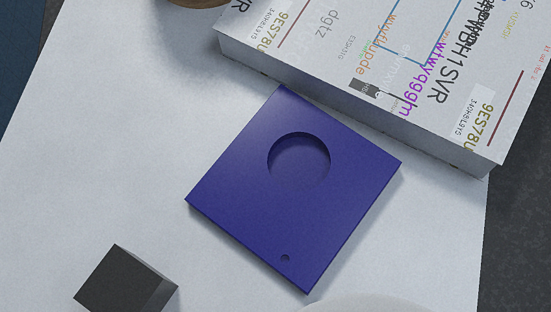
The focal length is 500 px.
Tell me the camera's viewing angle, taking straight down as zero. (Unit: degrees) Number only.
21
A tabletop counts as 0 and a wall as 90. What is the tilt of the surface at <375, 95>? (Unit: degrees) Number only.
0
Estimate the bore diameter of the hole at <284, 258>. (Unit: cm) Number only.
0.6
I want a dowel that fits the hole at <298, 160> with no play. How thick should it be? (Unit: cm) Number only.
4.4
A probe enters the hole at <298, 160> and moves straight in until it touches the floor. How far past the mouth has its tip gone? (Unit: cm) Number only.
0.9
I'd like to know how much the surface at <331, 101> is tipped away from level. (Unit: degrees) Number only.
89
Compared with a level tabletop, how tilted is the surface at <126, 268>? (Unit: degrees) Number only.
0
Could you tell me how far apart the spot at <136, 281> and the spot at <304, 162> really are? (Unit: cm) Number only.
13.7
